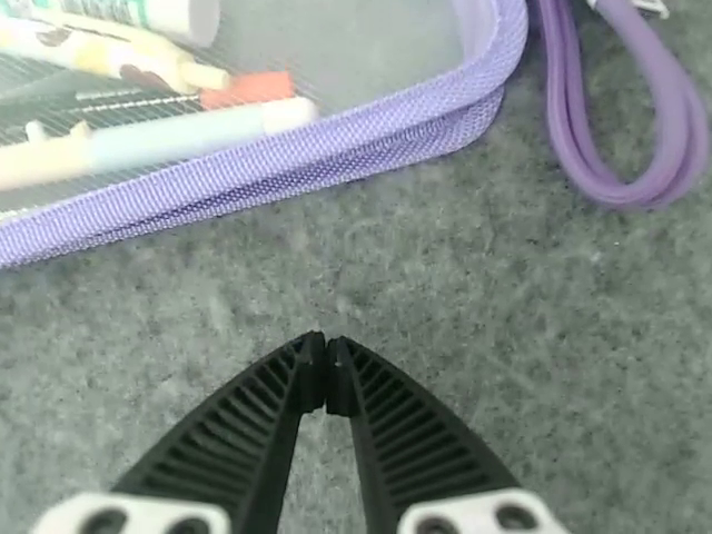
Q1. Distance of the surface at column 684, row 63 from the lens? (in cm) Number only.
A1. 13.7

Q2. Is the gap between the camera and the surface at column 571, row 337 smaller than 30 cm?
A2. Yes.

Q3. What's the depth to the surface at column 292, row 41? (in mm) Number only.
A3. 149

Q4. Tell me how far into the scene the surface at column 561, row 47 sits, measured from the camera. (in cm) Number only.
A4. 14.0

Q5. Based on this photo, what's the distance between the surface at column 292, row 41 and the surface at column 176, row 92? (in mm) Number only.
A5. 37

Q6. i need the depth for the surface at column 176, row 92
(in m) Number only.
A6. 0.149

